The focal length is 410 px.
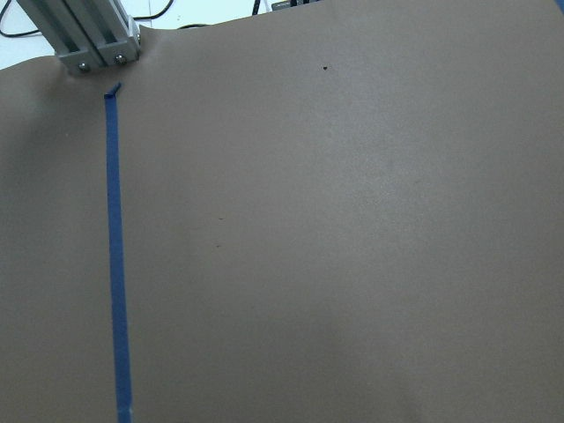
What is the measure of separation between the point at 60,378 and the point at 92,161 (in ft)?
0.539

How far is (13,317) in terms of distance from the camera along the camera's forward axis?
286 millimetres

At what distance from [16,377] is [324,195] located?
9.61 inches

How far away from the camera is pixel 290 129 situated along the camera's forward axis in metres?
0.328

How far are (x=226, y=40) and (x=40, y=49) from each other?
0.322 metres

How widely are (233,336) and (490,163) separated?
8.76 inches

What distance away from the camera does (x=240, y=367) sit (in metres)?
0.261

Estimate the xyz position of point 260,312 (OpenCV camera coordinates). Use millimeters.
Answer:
(-15, 69, 273)

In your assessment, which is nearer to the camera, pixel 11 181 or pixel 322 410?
pixel 322 410

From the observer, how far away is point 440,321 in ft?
0.856

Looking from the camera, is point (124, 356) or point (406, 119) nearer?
point (124, 356)

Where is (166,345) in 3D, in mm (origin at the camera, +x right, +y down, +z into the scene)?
(-77, 89, 270)

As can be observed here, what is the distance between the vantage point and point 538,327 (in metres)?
0.254

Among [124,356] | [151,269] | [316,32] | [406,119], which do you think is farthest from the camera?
[316,32]

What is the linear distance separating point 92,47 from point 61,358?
0.819 feet

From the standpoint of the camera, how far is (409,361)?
0.830 feet

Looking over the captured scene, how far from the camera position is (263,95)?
0.344m

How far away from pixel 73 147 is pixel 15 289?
0.395 feet

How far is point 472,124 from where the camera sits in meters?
0.315

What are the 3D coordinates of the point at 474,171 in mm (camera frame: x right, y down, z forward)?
(141, -29, 300)

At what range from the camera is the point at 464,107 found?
322 mm

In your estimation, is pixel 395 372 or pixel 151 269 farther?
pixel 151 269

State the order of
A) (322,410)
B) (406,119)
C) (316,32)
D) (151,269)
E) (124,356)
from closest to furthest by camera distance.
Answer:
1. (322,410)
2. (124,356)
3. (151,269)
4. (406,119)
5. (316,32)
